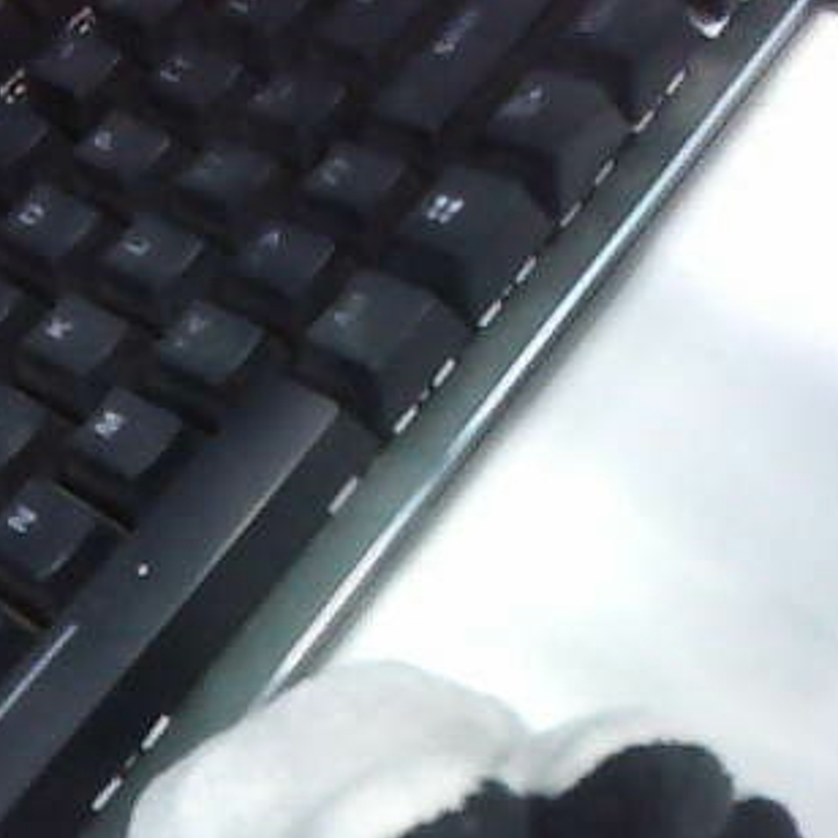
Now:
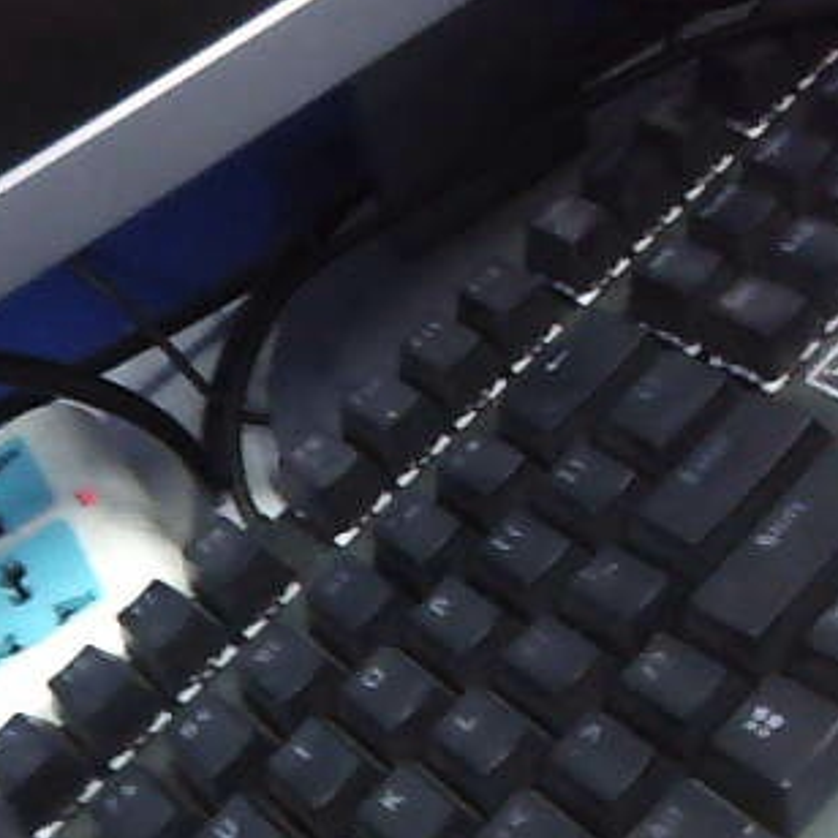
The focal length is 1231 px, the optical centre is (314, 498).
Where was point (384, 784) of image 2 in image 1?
[50, 314]
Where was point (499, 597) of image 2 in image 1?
[168, 126]
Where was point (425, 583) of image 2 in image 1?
[86, 121]
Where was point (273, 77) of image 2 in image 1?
out of view
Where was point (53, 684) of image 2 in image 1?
out of view
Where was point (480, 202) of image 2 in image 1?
out of view
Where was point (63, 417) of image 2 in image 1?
out of view
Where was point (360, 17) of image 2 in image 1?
out of view
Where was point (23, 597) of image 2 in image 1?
out of view
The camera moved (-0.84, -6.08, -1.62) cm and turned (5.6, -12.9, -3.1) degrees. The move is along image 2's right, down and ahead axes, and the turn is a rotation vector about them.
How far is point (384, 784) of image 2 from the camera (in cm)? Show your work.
Match in image 1: (50, 314)
Lens distortion: small
Without the rotation = (50, 314) rotated by (-5.6, 12.9, 3.1) degrees = (339, 433)
Shift in y = 433 − 784 = -351 px
Pixels from centre = 433 − 498 = -65 px
Depth = (focal length × move down − pixels from centre × move ahead) ÷ shift = (1231 × (-6.08) − (-65) × (-1.62)) ÷ (-351) = (-7484.48 − 105.3) ÷ (-351) = -7589.78 ÷ (-351) = 21.6 cm
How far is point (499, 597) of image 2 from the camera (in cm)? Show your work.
Match in image 1: (168, 126)
Lens distortion: small
Without the rotation = (168, 126) rotated by (-5.6, 12.9, 3.1) degrees = (463, 254)
Shift in y = 254 − 597 = -343 px
Pixels from centre = 254 − 498 = -244 px
Depth = (focal length × move down − pixels from centre × move ahead) ÷ shift = (1231 × (-6.08) − (-244) × (-1.62)) ÷ (-343) = (-7484.48 − 395.28) ÷ (-343) = -7879.76 ÷ (-343) = 23.0 cm
